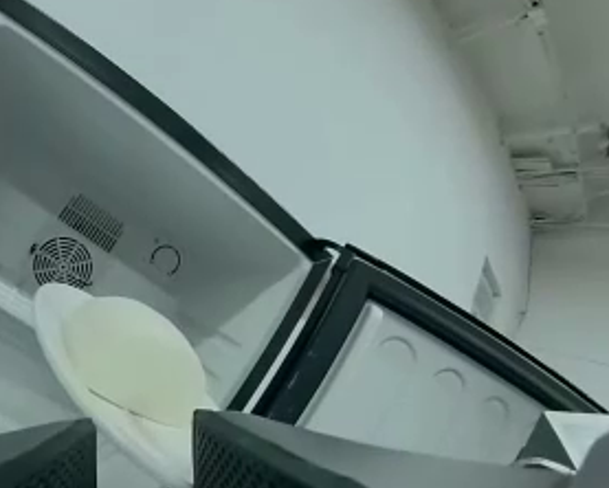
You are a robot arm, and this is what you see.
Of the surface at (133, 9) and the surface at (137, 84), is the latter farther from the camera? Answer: no
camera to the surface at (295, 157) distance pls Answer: approximately 37.5 in
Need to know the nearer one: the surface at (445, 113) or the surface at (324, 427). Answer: the surface at (324, 427)
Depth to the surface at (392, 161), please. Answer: approximately 49.9 in
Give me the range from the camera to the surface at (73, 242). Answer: approximately 14.5 in
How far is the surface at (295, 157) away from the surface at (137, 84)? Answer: approximately 28.8 in
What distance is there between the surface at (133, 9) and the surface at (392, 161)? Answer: approximately 38.3 in
